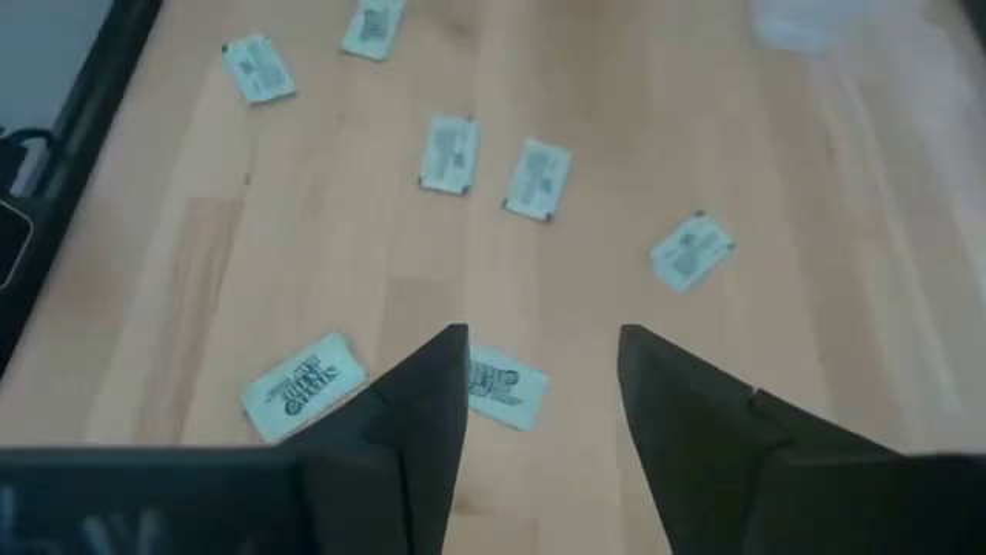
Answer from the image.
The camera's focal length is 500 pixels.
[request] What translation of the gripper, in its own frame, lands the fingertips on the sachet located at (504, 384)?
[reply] 0.3 centimetres to the left; 10.3 centimetres down; 15.1 centimetres forward
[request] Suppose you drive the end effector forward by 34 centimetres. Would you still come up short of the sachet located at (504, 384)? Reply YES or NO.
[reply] NO
